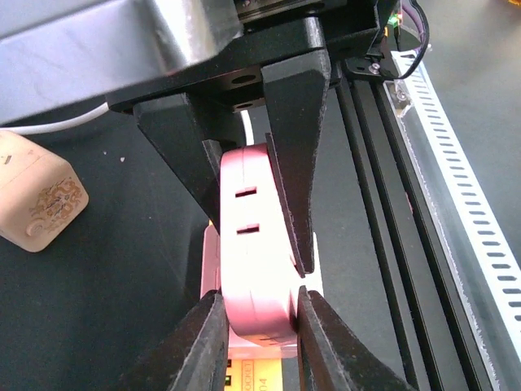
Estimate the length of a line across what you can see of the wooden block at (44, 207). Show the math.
Actual size ≈ 7.2 cm
Opposite edges: (44, 148), (44, 248)
Apparent size = 248 - 148 = 100 px
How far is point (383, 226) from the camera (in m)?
0.29
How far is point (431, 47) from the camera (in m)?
0.47
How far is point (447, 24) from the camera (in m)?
0.52
